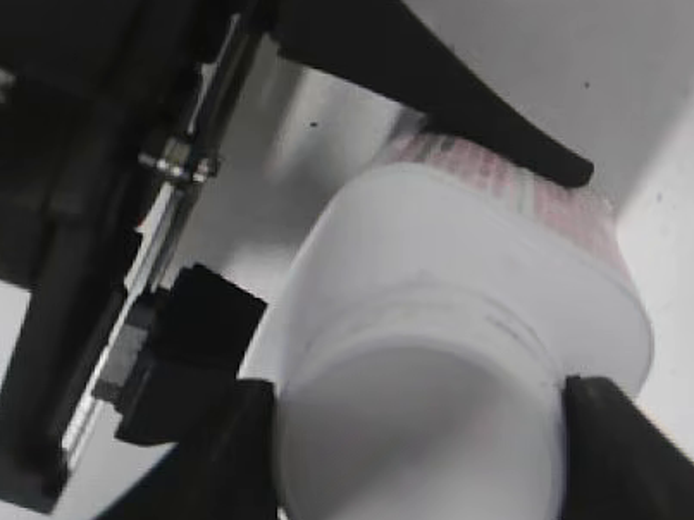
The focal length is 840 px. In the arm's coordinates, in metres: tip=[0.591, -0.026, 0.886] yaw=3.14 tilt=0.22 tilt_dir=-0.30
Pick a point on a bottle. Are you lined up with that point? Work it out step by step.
Bottle: pixel (458, 283)
Going straight down, the gripper lands at: (423, 441)
Offset right in the image ≈ 0.004 m
Offset up in the image ≈ 0.021 m
Image right, in the arm's axes = (cos(yaw), sin(yaw)) = (cos(3.14), sin(3.14)) = (-1.000, 0.002)
Image up, in the arm's axes = (-sin(yaw), cos(yaw)) = (-0.002, -1.000)
Move = offset right · image right + offset up · image up = 0.004 · (-1.000, 0.002) + 0.021 · (-0.002, -1.000) = (-0.004, -0.021) m
New position = tip + move = (0.591, -0.026) + (-0.004, -0.021) = (0.587, -0.047) m
Length of the move = √((-0.004)² + (-0.021)²) = 0.021 m
Lined up (within 0.02 m)? 0.021 ≥ 0.02, so no
